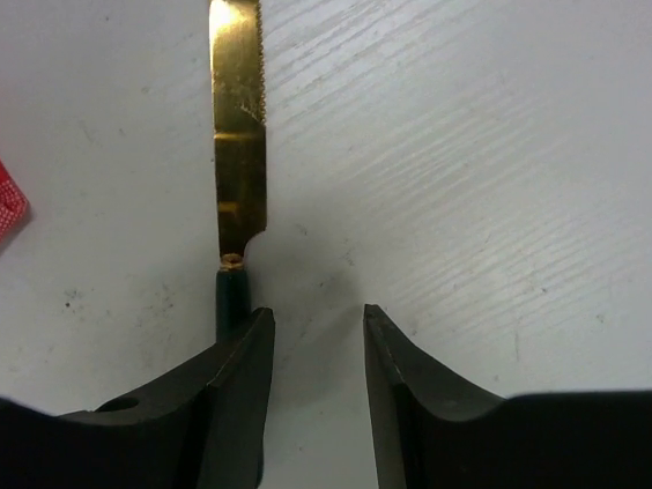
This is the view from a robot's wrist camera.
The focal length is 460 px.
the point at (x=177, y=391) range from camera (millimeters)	81
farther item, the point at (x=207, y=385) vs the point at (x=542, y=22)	point at (x=542, y=22)
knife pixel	(x=239, y=150)
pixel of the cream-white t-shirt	Cream-white t-shirt not visible.
